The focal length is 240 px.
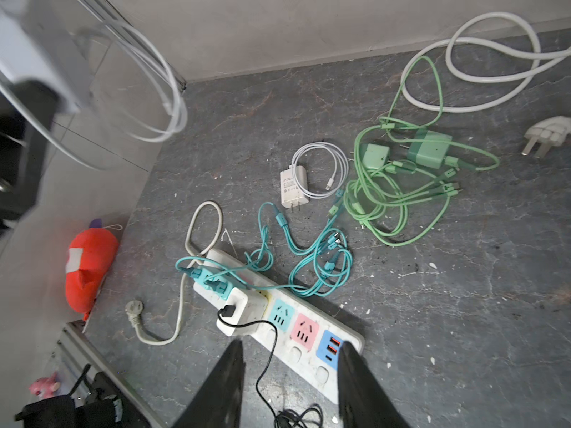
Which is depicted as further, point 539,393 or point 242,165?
point 242,165

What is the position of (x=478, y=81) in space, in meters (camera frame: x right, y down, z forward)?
(0.280, -0.179, 0.340)

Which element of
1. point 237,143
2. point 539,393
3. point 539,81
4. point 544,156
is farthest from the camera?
point 237,143

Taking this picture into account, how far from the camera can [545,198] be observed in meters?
0.274

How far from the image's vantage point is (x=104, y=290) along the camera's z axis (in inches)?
24.58

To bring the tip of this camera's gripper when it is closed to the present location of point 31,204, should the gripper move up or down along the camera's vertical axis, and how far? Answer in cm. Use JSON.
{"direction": "up", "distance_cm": 5.7}

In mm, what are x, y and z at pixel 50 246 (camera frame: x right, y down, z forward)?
(-578, 76, 604)

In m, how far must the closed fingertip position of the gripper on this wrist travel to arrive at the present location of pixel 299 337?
0.260

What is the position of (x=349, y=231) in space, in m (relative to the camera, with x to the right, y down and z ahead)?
(0.100, 0.026, 0.372)

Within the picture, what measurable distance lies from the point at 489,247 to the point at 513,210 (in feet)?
0.169

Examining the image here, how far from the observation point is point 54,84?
14.1 cm

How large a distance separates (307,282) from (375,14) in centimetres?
44.7

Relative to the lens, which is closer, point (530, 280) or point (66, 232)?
point (530, 280)

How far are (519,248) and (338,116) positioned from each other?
12.68 inches

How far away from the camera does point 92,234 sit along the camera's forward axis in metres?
0.611

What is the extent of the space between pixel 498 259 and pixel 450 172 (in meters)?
0.117

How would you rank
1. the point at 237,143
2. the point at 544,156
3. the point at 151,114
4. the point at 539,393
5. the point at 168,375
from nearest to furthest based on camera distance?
the point at 539,393 < the point at 544,156 < the point at 168,375 < the point at 237,143 < the point at 151,114

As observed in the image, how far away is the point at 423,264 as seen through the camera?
0.312 metres

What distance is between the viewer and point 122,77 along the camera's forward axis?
26.58 inches

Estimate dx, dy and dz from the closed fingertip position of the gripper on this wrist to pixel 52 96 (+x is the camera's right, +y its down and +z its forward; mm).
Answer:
(-139, -116, 51)

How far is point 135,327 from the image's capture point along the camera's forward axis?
50.7cm

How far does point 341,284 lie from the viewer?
1.144 feet

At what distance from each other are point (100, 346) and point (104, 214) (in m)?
0.322

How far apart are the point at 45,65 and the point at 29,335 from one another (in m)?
0.769

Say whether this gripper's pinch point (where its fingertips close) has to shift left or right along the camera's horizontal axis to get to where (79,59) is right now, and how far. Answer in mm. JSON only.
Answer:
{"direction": "left", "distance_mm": 133}

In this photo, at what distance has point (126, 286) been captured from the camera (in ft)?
1.927

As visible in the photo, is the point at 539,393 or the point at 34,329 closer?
the point at 539,393
